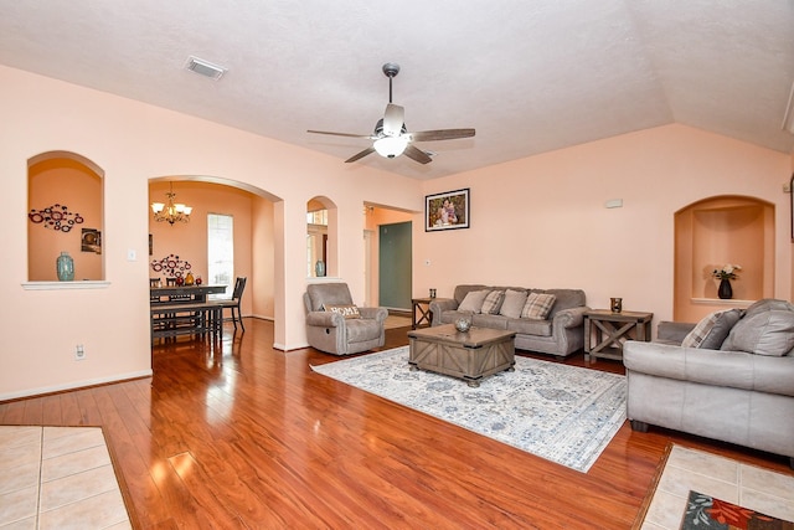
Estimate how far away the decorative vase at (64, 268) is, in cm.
388.7
